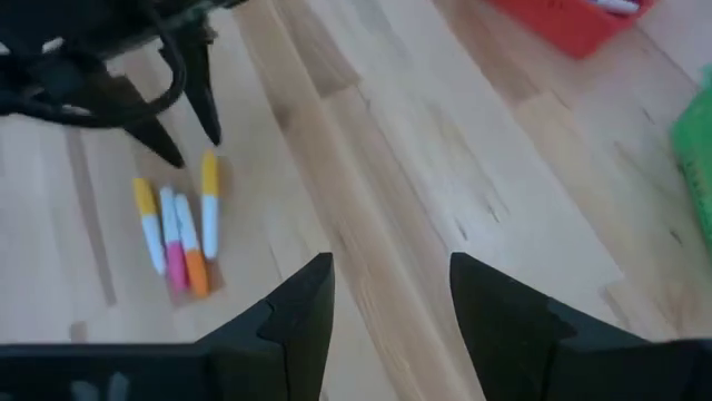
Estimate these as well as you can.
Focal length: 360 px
Q: Check: pixel <349, 258> nearer than 50 cm to camera?
A: yep
Q: What's the depth to pixel <308, 250>? No need to be exact.
A: Somewhere near 28 cm.
Q: For this image, determine the depth of pixel <327, 369>. No need to be exact.
A: The depth is 25 cm.
Q: What's the camera depth reading for pixel <393, 182>? No need to be exact.
A: Roughly 29 cm from the viewpoint.
